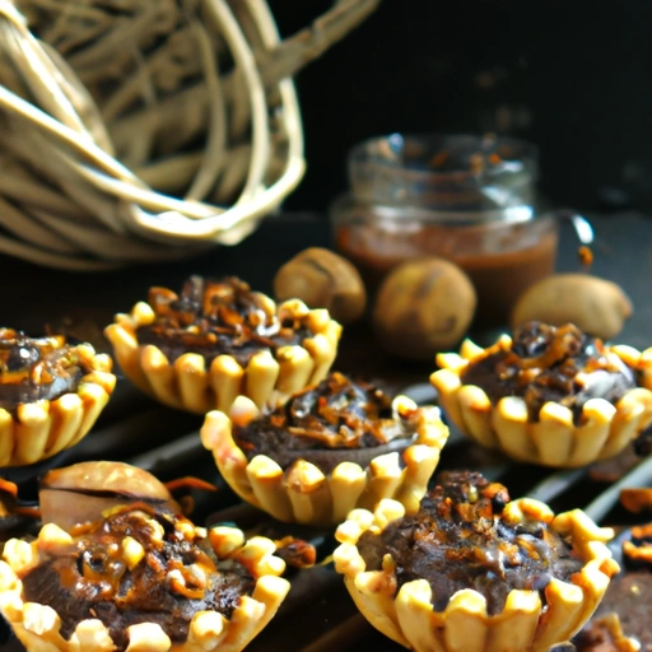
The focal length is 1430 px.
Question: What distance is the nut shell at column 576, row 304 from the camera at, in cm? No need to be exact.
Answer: The camera is 43 cm from the nut shell at column 576, row 304.

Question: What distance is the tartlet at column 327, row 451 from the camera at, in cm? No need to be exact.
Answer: The camera is 35 cm from the tartlet at column 327, row 451.

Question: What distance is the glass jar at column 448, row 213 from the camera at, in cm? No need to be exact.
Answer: The camera is 47 cm from the glass jar at column 448, row 213.

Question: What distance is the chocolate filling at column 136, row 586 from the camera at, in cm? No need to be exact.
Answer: The camera is 30 cm from the chocolate filling at column 136, row 586.

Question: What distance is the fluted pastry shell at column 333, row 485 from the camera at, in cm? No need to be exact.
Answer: The camera is 34 cm from the fluted pastry shell at column 333, row 485.

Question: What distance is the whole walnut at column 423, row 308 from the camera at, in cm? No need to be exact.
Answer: The camera is 43 cm from the whole walnut at column 423, row 308.

